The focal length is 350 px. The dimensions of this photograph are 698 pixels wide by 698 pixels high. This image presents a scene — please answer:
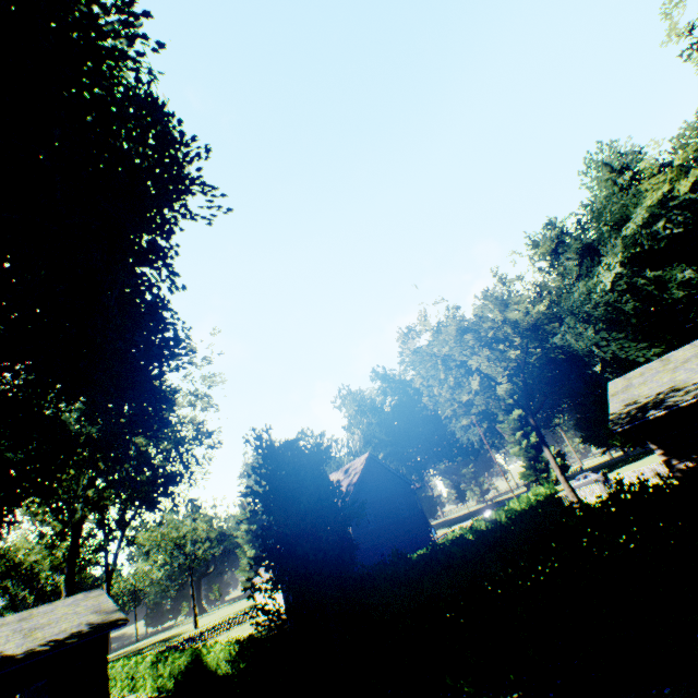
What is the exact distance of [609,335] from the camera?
5525 cm

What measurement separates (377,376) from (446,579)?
68835 millimetres

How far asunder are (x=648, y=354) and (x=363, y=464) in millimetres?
42261

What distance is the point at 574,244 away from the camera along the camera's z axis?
176 ft

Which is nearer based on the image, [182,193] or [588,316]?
[182,193]

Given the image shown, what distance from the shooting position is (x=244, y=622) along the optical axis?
4219 cm

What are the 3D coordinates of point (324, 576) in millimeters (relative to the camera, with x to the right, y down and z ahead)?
(-737, 6831, 10484)

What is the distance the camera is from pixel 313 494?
12094 mm

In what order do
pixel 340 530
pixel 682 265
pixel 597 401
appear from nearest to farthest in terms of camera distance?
1. pixel 340 530
2. pixel 682 265
3. pixel 597 401

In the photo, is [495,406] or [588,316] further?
[588,316]

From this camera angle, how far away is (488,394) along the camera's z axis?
31781 mm

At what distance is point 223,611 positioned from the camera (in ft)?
261

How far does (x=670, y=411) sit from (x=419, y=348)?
218ft

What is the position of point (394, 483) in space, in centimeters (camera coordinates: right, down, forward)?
(491, 1461, 3784)

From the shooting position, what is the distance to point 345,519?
12.1 metres

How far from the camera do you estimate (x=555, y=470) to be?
101ft

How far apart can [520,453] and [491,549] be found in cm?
5259

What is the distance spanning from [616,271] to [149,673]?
61.5 m

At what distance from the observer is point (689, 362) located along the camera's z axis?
14875mm

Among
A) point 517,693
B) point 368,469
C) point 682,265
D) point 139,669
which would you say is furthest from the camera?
point 682,265

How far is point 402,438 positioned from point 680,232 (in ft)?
187

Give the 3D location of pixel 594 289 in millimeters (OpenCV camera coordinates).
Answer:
(33407, -8074, 47406)

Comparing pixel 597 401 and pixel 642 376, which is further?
pixel 597 401
